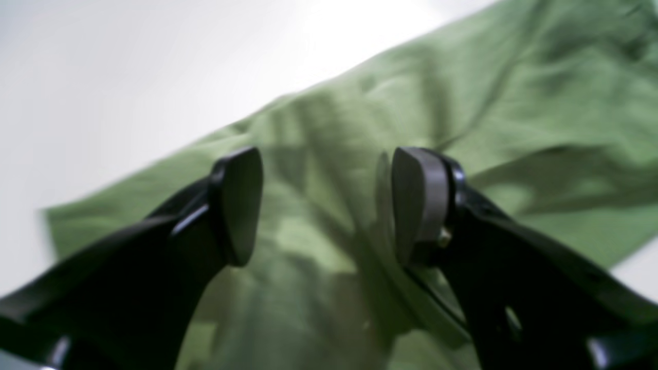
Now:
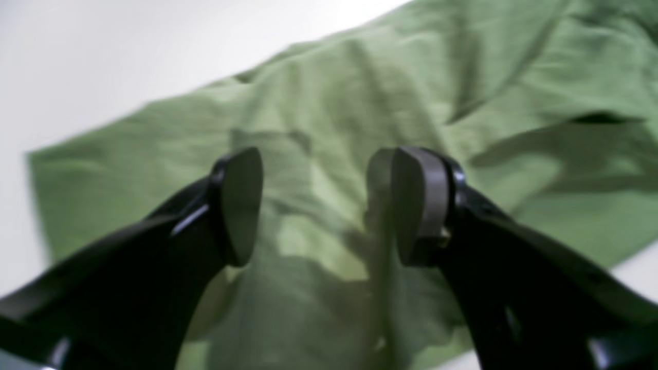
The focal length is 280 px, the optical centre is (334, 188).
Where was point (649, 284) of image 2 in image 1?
hidden
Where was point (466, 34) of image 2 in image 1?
[435, 78]
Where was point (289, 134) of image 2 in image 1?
[282, 178]
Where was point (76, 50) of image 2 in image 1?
[84, 111]
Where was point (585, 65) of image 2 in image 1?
[544, 102]
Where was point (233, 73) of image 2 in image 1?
[228, 124]
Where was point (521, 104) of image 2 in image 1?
[487, 143]
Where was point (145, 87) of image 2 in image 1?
[149, 141]
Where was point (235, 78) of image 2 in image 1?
[231, 128]
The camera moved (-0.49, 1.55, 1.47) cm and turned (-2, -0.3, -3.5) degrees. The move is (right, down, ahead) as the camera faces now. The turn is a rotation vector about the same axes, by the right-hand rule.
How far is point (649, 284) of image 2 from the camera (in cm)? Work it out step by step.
In image 1: hidden, so can't triangulate
Depth by eye ≈ 14.9 cm
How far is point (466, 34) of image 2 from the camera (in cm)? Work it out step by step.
In image 1: (435, 78)
Lens distortion: small
Without the rotation = (435, 78) rotated by (2, 0.3, 3.5) degrees = (445, 73)
Shift in y = 73 − 34 = 39 px
Pixels from centre = 73 − 188 = -115 px
Depth = (focal length × move down − pixels from centre × move ahead) ÷ shift = (280 × 1.55 − (-115) × 1.47) ÷ 39 = (434 − (-169.05)) ÷ 39 = 603.05 ÷ 39 = 15.5 cm
